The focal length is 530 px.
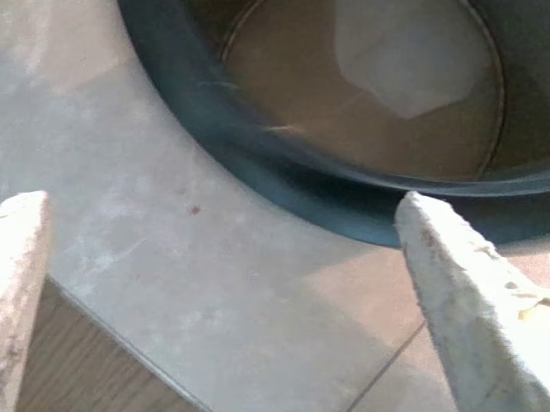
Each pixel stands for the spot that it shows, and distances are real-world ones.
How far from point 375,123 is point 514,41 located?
0.394 ft

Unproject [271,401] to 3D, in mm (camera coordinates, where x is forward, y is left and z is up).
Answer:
(487, 4, -180)

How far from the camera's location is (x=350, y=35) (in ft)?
1.660

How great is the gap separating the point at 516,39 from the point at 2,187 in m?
0.475

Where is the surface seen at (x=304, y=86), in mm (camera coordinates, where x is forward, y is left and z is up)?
(504, -24, 108)

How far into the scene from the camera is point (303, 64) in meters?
0.505

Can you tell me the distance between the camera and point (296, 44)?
507mm

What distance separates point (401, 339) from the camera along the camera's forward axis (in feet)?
1.604

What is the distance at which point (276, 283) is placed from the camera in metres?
0.493

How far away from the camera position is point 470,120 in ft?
1.638

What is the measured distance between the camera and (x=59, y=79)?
50.8 cm

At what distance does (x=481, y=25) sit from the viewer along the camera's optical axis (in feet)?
1.643

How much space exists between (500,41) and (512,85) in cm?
3.8

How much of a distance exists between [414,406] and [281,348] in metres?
0.125

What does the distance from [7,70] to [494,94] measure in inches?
17.88

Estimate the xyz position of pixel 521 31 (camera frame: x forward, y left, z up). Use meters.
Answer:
(0.460, -0.187, 0.134)

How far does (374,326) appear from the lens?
1.606 ft

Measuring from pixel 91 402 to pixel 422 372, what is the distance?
309 mm
